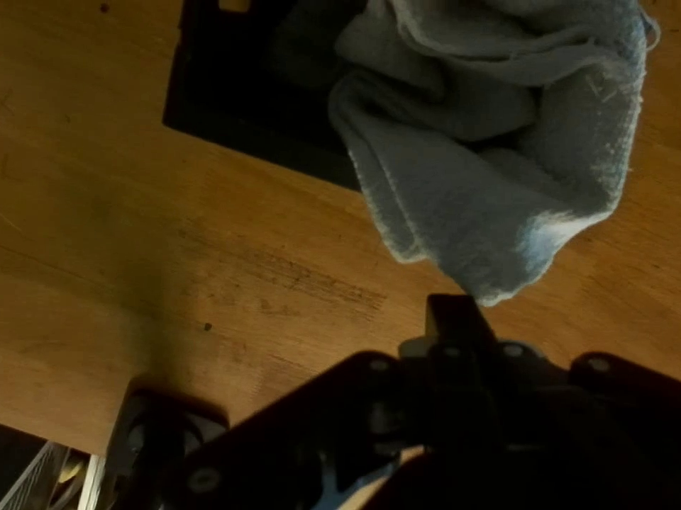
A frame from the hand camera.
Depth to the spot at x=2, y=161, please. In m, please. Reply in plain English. Looking through the camera, the spot at x=2, y=161 is about 0.320 m away.
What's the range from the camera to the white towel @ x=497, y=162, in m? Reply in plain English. From where the picture was taken, the white towel @ x=497, y=162 is about 0.177 m away.
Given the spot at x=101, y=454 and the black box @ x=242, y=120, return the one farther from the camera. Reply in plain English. For the spot at x=101, y=454 versus the black box @ x=242, y=120, the deeper object is the spot at x=101, y=454.
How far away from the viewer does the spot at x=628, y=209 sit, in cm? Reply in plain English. The estimated depth of the spot at x=628, y=209 from the camera is 30.9 cm.
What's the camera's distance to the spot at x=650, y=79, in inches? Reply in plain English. The camera sees the spot at x=650, y=79 at a depth of 11.0 in.
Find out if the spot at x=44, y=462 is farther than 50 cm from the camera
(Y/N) Y.
